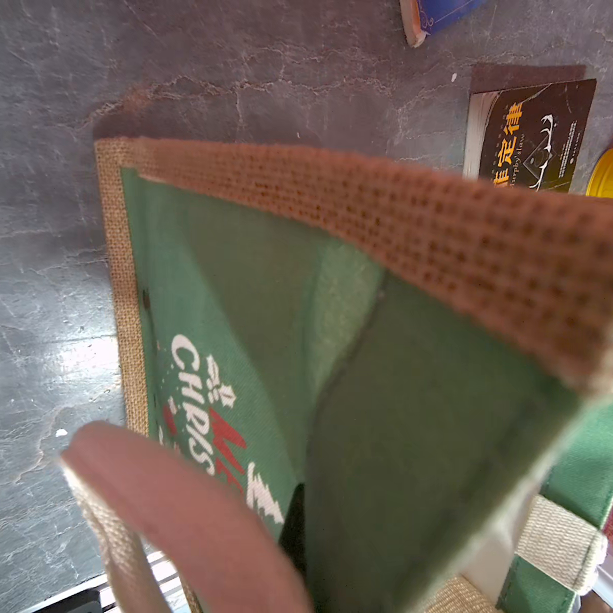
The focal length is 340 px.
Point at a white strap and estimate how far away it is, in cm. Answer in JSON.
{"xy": [562, 543], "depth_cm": 21.6}
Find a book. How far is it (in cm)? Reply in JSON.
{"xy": [527, 124], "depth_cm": 37.5}
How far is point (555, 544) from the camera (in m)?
0.22
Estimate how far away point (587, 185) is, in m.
0.53
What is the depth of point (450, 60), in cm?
30.8
